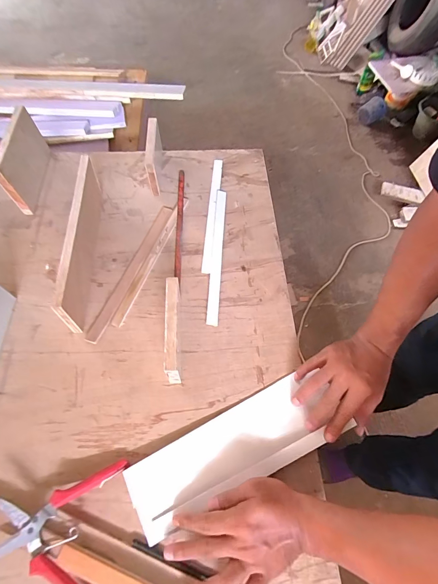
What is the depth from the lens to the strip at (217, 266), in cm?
61.2
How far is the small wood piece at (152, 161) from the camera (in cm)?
68.0
